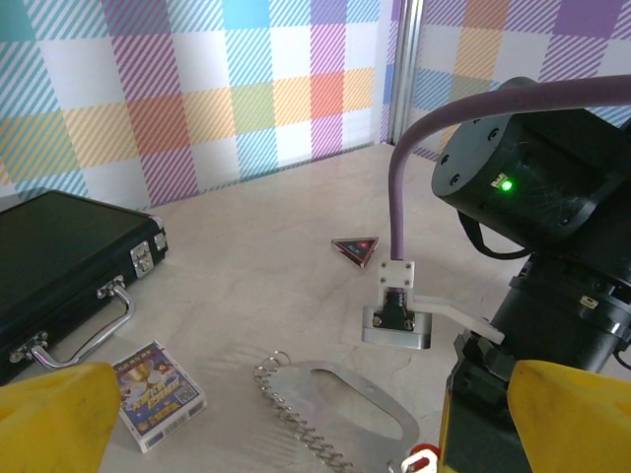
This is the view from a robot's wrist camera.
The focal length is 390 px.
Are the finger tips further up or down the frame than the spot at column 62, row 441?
up

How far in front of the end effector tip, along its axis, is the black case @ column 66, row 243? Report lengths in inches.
12.6

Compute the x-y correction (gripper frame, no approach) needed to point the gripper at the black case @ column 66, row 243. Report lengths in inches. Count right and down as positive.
[-10.9, 4.9]

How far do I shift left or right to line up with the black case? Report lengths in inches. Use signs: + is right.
-10.9

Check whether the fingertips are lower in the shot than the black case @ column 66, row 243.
yes

